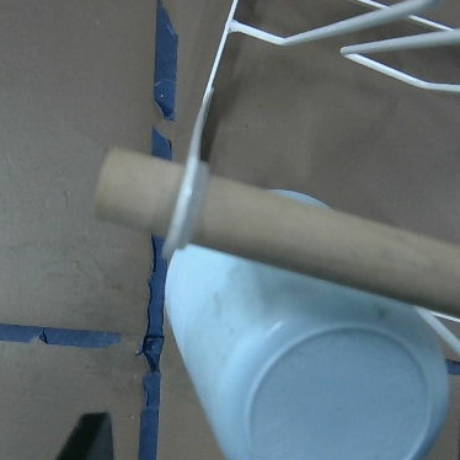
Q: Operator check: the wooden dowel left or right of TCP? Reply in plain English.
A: Left, judging by the image.
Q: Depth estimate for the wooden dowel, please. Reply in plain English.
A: That's 3.9 inches.
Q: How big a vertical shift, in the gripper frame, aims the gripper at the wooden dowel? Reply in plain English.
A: 2.5 inches up.
